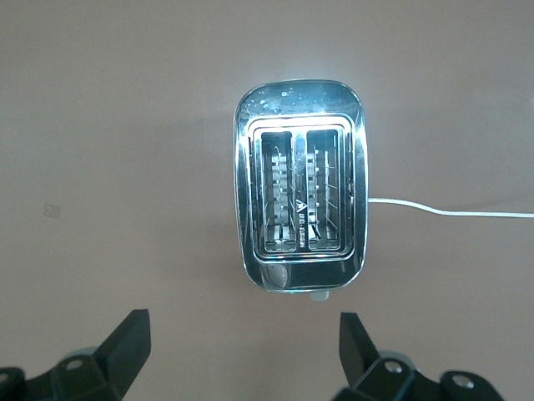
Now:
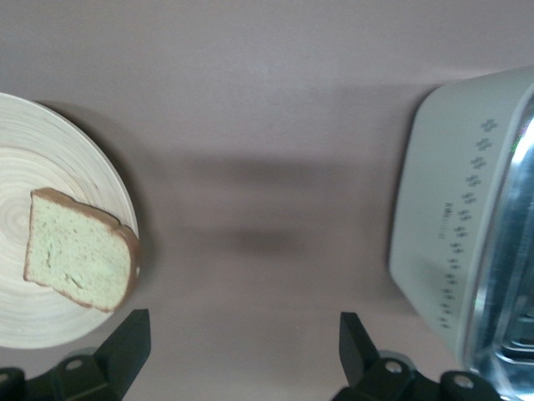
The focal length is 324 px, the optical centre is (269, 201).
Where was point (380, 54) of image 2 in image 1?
[220, 95]
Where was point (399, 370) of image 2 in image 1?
on the gripper
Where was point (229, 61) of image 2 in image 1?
[126, 112]
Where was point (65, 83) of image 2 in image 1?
[26, 137]
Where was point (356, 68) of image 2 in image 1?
[207, 106]
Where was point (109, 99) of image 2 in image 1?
[54, 144]
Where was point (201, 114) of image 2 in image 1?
[113, 147]
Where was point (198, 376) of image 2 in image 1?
hidden
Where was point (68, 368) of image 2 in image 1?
on the gripper
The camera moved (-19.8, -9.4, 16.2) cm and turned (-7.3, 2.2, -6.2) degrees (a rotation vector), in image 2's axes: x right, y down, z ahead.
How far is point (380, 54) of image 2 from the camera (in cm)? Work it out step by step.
Same point in image 1: (220, 95)
Lens distortion: small
Without the rotation = (220, 95) rotated by (7.3, -2.2, 6.2) degrees = (219, 41)
Disparity in x = 219 - 380 = -161 px
Pixels from centre = 219 - 269 = -50 px
Depth = (focal length * move right - pixels from centre * move ahead) / disparity = (324 * (-19.8) - (-50) * 16.2) / (-161) = (-6415.2 - (-810)) / (-161) = -5605.2 / (-161) = 34.8 cm
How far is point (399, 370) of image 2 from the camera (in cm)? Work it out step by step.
Same point in image 1: it moves with the camera, so can't triangulate
Depth ≈ 10.1 cm
